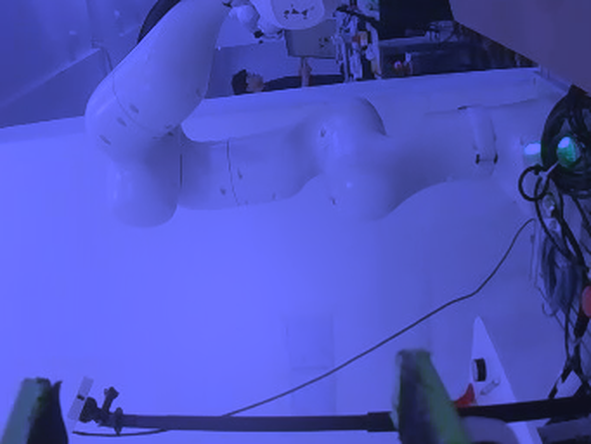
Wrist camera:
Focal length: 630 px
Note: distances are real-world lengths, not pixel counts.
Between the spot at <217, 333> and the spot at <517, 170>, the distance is 1.5 m.
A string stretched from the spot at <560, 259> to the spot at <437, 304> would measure 1.2 m.
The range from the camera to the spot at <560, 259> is 1.0 m.
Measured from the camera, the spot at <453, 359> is 2.3 m away.
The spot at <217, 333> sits 2.2 m from the camera.
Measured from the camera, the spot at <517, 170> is 0.9 m away.
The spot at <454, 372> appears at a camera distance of 2.3 m.
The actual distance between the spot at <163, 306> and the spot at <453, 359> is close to 1.1 m.
